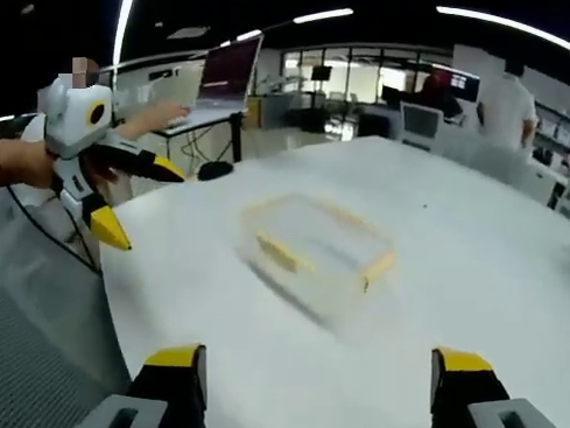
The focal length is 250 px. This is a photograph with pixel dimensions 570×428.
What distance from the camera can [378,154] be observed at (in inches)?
32.70

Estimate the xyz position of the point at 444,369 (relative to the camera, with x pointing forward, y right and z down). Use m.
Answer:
(0.062, 0.057, 0.056)

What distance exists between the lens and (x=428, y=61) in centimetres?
369.5

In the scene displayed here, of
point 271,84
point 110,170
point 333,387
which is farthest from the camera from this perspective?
point 271,84

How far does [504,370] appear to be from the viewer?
14.8 centimetres

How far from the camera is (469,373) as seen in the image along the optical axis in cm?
5.6

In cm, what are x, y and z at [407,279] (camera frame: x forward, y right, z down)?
(29.3, 16.3, 8.6)

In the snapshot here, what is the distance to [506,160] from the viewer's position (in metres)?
0.72

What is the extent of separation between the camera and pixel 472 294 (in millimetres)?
255

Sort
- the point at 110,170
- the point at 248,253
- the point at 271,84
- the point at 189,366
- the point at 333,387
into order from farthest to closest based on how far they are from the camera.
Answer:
the point at 271,84 > the point at 248,253 > the point at 110,170 > the point at 333,387 > the point at 189,366

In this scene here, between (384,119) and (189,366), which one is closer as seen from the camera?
(189,366)

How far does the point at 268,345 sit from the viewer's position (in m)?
0.22

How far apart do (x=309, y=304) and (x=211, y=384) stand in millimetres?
140

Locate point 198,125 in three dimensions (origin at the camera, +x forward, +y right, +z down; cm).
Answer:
(61.3, -23.7, -24.3)

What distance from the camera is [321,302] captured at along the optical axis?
268mm

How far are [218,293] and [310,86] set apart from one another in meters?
5.51

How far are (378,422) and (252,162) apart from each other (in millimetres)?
683

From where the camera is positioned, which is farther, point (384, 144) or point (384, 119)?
point (384, 119)

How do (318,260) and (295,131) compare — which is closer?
(318,260)

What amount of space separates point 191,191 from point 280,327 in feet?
1.35

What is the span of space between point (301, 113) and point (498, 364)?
17.575 ft

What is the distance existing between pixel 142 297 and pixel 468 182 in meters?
0.90

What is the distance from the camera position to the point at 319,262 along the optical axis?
0.33 m
